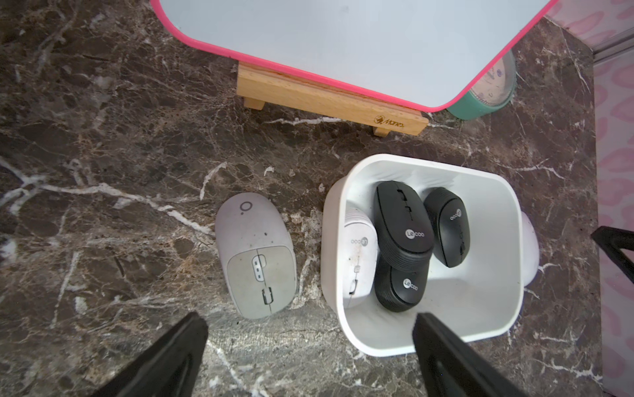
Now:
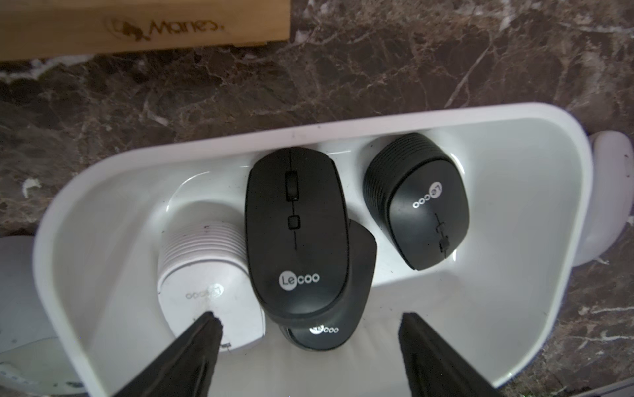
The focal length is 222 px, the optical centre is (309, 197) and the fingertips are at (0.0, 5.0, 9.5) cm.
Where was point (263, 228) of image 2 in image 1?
[393, 209]
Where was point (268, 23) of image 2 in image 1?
[415, 129]
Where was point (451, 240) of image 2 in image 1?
[464, 247]
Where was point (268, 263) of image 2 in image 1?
[398, 225]
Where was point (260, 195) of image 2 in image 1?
[388, 196]
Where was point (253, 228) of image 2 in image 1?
[386, 210]
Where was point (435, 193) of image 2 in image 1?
[459, 214]
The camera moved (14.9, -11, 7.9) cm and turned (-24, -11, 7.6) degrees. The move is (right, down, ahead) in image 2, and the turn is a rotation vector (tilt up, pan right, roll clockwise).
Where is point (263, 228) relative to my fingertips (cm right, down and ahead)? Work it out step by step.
Match in image 1: (393, 209)
Lens distortion: small
Corrected for the turn = (393, 209) rotated by (24, 11, -7.6) degrees = (451, 91)
Parallax in x = 451 - 263 = 188 px
Pixels from centre = 451 - 309 = 142 px
Depth = (focal length * move right - pixels from centre * move ahead) / parallax = (222 * 14.9 - 142 * 7.9) / 188 = (3307.8 - 1121.8) / 188 = 2186 / 188 = 11.6 cm
Right of the camera = (x - centre x) * depth / focal length = (263 - 309) * 11.6 / 222 = -2.4 cm
Down from the camera = (y - centre y) * depth / focal length = (228 - 197) * 11.6 / 222 = 1.6 cm
From the fingertips = (right, down, depth) - fingertips = (-2.4, 1.6, 11.6) - (0.0, 5.0, 9.5) = (-2.4, -3.4, 2.1) cm
Would the fingertips close on that exact spot? no
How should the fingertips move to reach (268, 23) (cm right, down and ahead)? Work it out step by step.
Match in image 1: (415, 129)
Lens distortion: small
Corrected for the turn = (415, 129) rotated by (24, 11, -7.6) degrees = (497, -45)
Parallax in x = 497 - 268 = 229 px
Pixels from centre = 497 - 309 = 188 px
Depth = (focal length * move right - pixels from centre * move ahead) / parallax = (222 * 14.9 - 188 * 7.9) / 229 = (3307.8 - 1485.2) / 229 = 1822.6 / 229 = 8.0 cm
Right of the camera: about -1.5 cm
Down from the camera: about -5.8 cm
From the fingertips = (right, down, depth) - fingertips = (-1.5, -5.8, 8.0) - (0.0, 5.0, 9.5) = (-1.5, -10.8, -1.5) cm
Would the fingertips close on that exact spot? no
